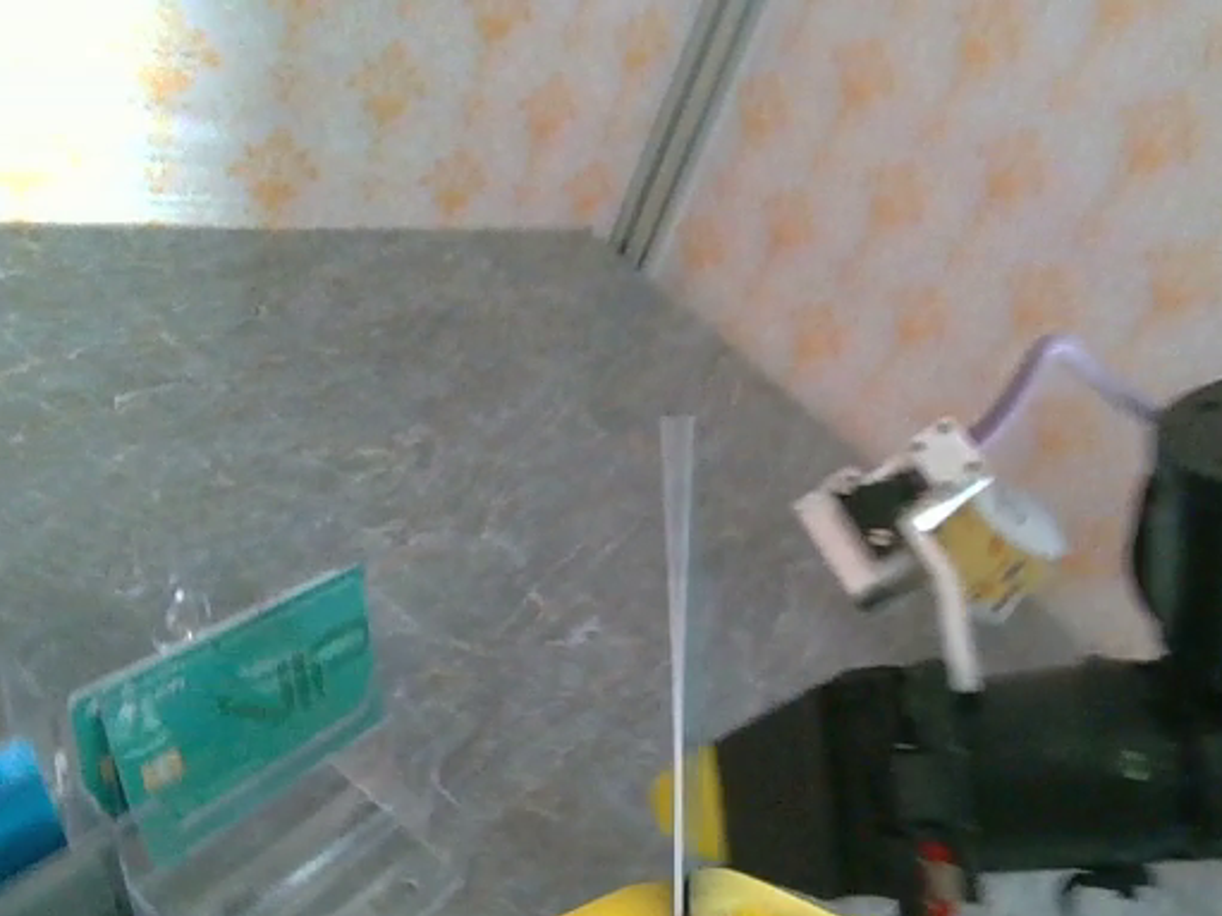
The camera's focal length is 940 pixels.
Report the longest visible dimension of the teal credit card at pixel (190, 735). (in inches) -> 3.6
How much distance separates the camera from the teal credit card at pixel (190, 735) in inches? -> 10.0
